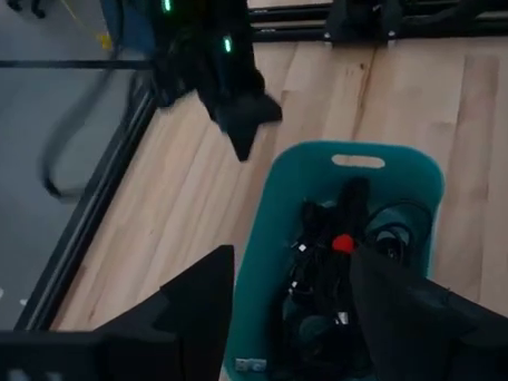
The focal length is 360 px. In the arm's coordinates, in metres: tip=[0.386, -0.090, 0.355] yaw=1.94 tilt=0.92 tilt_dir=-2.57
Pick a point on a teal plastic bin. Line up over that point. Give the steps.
Teal plastic bin: pixel (305, 177)
Going straight down, the gripper lands at: (350, 369)
Gap right in the image ≈ -0.031 m
Gap up in the image ≈ 0.228 m
Image right, in the arm's axes = (cos(yaw), sin(yaw)) = (cos(1.94), sin(1.94)) = (-0.361, 0.933)
Image up, in the arm's axes = (-sin(yaw), cos(yaw)) = (-0.933, -0.361)
Move = gap right * image right + gap up * image up = -0.031 * (-0.361, 0.933) + 0.228 * (-0.933, -0.361) = (-0.202, -0.111) m
Target = tip + move = (0.386, -0.090) + (-0.202, -0.111) = (0.184, -0.201) m
Length of the move = sqrt((-0.202)^2 + (-0.111)^2) = 0.230 m
Lined up before the move (within 0.02 m)? 0.230 >= 0.02, so no
